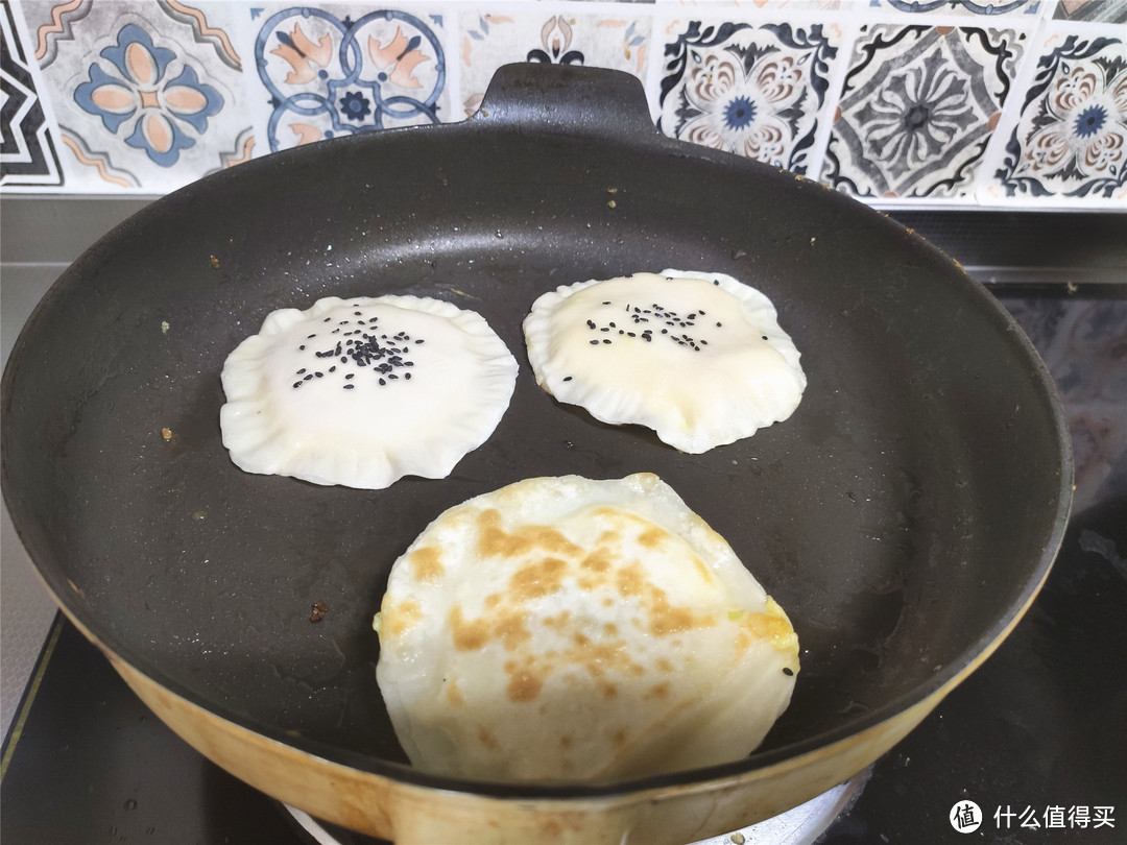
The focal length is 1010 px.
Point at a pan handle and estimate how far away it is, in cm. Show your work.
Position in the image: (568, 100)
Endpoints: (487, 92), (647, 107)
Size in the image = √((647 − 487)² + (107 − 92)²) = 161 px
Real size ≈ 6.5 cm
Distance = focal length × real size / size in the image = 1010 × 6.5 / 161 = 40.8 cm
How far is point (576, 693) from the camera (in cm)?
28.5
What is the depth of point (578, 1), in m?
0.406
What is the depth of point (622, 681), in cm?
28.7
